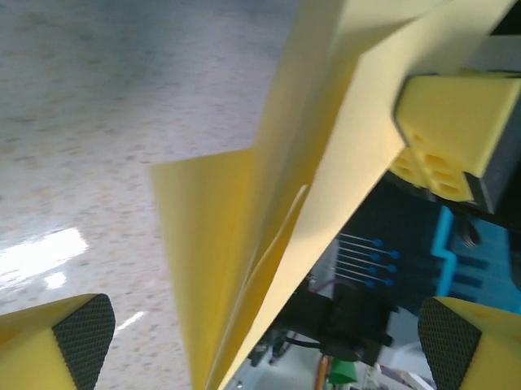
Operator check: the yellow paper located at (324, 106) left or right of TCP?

right

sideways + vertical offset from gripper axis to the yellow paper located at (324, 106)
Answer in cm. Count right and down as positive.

[1.7, -5.4]

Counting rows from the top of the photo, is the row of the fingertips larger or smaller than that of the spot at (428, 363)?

smaller

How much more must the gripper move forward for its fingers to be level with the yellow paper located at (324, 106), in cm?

2.8

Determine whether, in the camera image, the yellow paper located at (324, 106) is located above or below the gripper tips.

above

